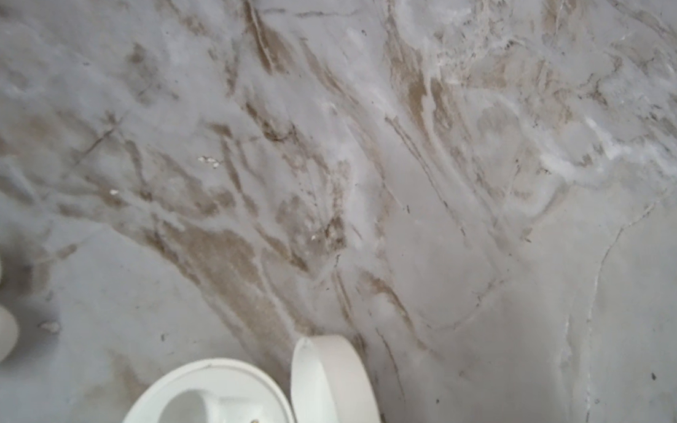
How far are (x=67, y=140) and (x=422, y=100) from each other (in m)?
0.126

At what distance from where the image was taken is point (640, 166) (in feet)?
0.707

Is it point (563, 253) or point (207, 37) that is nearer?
point (207, 37)

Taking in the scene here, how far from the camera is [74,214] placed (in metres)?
0.120

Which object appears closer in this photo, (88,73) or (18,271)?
(18,271)

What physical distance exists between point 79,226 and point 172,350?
4.0 centimetres

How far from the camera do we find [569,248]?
0.178 m

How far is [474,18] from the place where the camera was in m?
0.206

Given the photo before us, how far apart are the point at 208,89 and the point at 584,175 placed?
6.89 inches

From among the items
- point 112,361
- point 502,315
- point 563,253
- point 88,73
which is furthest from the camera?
point 563,253

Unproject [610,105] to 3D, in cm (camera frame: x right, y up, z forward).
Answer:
(15.5, 5.6, 22.4)

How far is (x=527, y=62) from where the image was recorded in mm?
209

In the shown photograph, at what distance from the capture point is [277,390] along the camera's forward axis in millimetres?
104

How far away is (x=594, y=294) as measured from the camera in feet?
0.571

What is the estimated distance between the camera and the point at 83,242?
118 mm

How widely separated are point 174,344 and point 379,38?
5.34 inches

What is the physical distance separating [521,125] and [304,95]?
0.348ft

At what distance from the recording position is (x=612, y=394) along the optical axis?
0.160 meters

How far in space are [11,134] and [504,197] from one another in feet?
0.555

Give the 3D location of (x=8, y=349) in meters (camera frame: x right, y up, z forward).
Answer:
(-0.074, -0.030, 0.099)

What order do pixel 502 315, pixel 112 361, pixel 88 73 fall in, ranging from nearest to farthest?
pixel 112 361 → pixel 88 73 → pixel 502 315

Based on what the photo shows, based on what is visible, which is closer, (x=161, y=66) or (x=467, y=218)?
(x=161, y=66)

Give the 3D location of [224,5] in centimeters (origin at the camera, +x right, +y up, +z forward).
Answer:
(-4.0, 6.9, 15.8)
